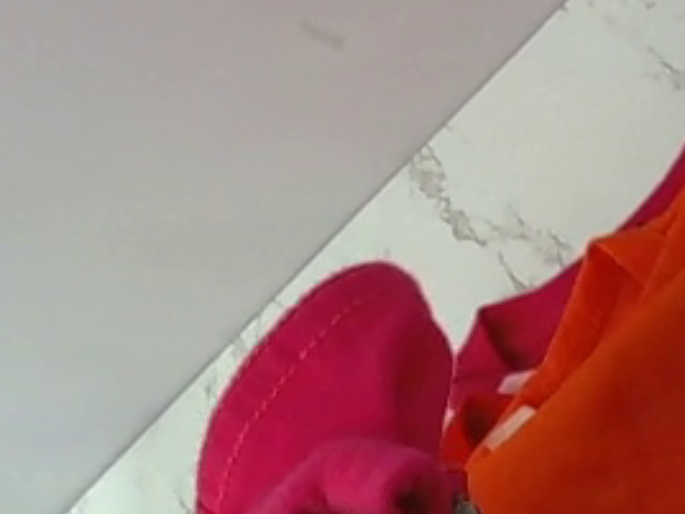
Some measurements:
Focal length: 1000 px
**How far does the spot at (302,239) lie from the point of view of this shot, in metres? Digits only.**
0.51

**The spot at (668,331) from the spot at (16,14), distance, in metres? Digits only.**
0.24

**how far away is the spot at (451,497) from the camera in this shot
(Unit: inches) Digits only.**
5

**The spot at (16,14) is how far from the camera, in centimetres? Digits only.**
36

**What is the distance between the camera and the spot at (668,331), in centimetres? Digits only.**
25

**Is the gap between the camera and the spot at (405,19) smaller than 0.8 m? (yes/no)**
Yes

